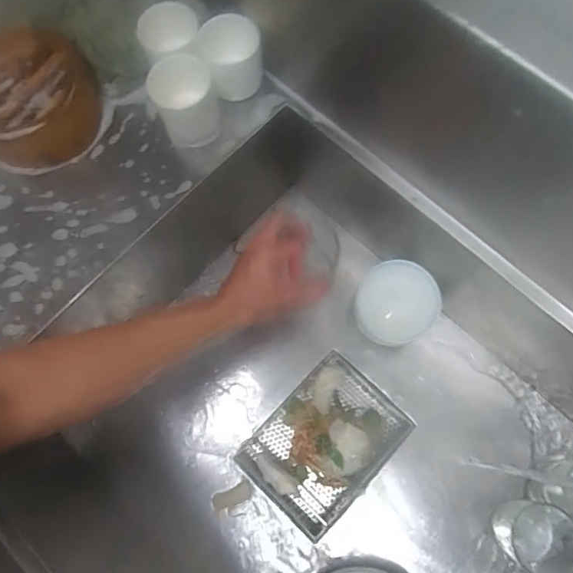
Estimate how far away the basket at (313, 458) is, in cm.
67.6
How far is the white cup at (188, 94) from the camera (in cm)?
52.0
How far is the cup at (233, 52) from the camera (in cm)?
53.5
